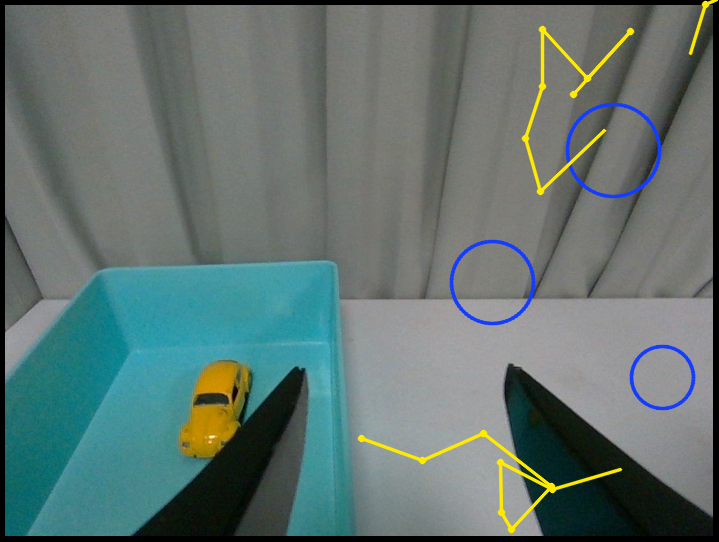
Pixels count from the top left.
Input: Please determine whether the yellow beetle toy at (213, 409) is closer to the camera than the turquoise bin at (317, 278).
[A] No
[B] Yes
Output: B
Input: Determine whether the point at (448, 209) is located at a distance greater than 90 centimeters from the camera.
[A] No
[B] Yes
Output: A
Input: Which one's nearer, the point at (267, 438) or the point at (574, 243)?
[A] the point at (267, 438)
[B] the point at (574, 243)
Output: A
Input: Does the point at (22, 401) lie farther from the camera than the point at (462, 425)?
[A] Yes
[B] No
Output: B
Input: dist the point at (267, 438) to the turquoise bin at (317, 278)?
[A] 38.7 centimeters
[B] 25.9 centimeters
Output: A
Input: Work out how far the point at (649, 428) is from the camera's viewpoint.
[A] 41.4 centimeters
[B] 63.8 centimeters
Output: A
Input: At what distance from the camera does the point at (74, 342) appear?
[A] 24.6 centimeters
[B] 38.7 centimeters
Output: B
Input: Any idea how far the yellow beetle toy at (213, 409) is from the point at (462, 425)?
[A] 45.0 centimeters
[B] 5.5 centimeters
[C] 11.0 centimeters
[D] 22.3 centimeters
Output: D
